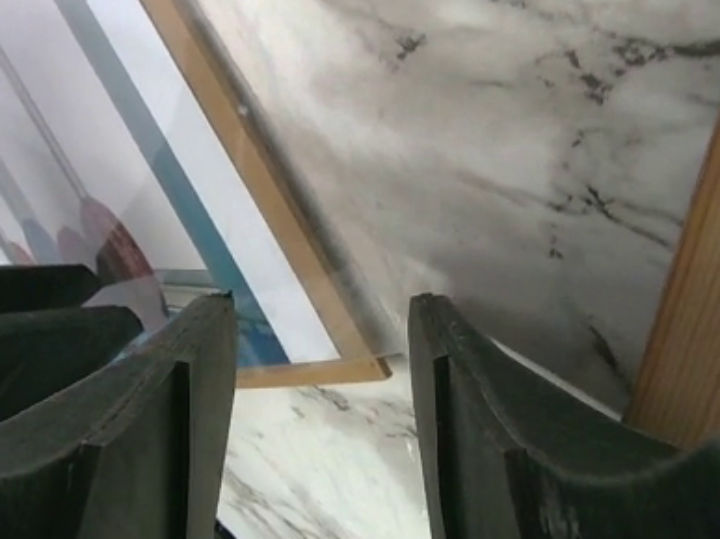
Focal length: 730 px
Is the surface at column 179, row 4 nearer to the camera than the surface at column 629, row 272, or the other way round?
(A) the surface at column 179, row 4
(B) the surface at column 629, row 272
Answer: (B) the surface at column 629, row 272
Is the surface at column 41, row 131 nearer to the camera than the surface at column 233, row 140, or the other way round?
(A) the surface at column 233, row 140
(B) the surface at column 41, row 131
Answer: (A) the surface at column 233, row 140
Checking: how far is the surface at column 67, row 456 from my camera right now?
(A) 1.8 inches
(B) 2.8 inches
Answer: (B) 2.8 inches
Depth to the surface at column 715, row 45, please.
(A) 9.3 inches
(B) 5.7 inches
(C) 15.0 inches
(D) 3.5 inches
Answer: (D) 3.5 inches
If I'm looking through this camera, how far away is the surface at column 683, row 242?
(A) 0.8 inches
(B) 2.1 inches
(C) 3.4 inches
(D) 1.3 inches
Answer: (C) 3.4 inches
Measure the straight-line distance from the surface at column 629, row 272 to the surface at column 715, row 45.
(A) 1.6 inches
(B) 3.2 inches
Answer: (A) 1.6 inches
